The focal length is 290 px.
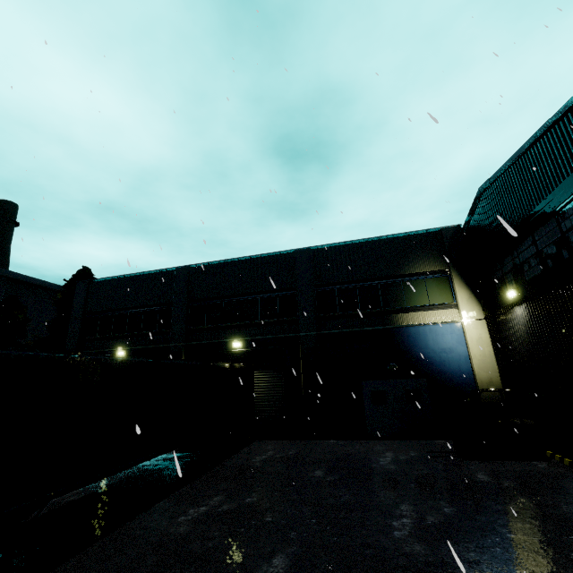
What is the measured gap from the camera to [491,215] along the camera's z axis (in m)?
12.3

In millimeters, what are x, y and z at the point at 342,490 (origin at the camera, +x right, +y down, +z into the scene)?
(1509, 5493, 7727)

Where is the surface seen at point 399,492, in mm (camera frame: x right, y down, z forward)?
(2915, 5312, 7375)

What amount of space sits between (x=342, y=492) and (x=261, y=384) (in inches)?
341

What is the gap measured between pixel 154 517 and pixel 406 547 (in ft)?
18.1

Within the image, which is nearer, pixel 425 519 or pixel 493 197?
pixel 425 519

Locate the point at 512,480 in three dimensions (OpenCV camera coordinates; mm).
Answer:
(6174, 5294, 7824)

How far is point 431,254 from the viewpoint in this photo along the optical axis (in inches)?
597

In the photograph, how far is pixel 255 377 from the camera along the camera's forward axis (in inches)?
627

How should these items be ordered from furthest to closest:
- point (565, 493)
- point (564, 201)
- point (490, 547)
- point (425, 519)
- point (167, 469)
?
point (167, 469), point (564, 201), point (565, 493), point (425, 519), point (490, 547)

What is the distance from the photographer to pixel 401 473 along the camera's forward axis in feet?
28.8

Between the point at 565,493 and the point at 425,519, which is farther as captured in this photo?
the point at 565,493

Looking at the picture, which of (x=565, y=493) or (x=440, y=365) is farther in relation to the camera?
(x=440, y=365)

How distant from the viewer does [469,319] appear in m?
13.7

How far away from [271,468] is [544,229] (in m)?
12.1

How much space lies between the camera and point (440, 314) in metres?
14.2

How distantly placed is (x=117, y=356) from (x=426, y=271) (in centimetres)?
1419

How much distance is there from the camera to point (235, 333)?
1667cm

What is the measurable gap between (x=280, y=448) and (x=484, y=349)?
1028 cm

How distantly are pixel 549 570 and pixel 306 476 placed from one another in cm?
587

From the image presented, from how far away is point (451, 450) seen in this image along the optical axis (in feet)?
35.8

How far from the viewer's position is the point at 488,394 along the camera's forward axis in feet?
41.5

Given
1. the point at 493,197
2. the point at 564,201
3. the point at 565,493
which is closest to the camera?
the point at 565,493
